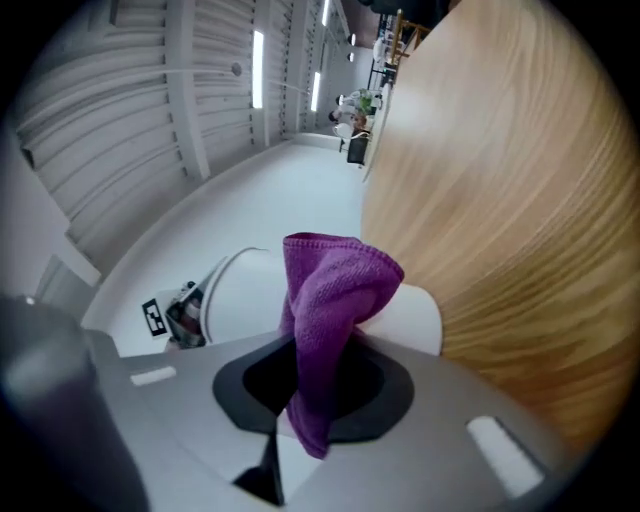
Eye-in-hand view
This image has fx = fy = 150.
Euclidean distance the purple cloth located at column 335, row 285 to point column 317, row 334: 2.7cm
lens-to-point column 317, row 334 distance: 7.1cm
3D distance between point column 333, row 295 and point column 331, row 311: 0.8cm
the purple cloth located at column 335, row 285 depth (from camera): 7.0cm
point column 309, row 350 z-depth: 7.3cm
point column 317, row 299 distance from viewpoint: 7.1cm
